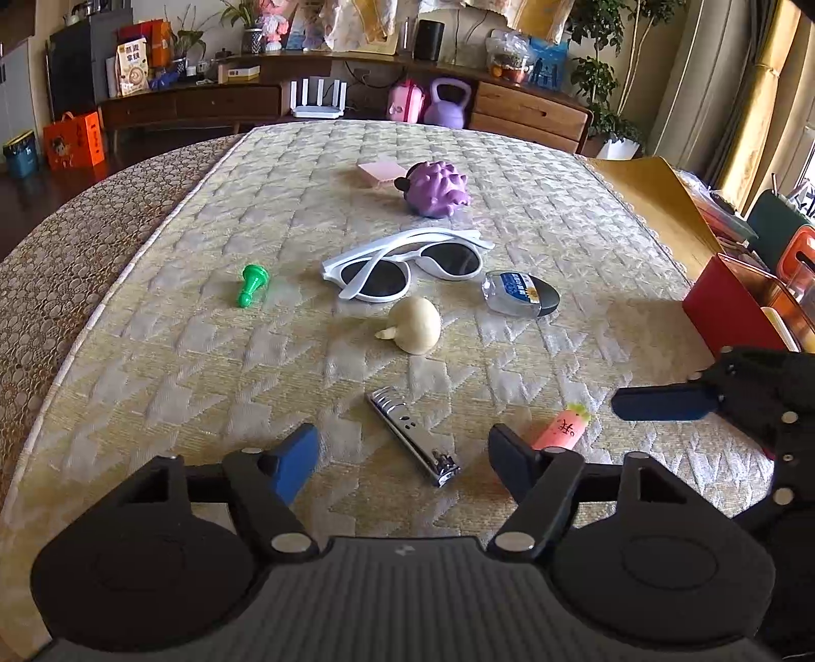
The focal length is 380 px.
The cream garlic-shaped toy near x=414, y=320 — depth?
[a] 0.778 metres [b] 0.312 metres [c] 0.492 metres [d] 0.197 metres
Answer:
[d]
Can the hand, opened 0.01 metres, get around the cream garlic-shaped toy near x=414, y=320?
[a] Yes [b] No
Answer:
[b]
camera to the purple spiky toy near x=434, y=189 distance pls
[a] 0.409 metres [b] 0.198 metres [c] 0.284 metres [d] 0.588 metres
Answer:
[c]
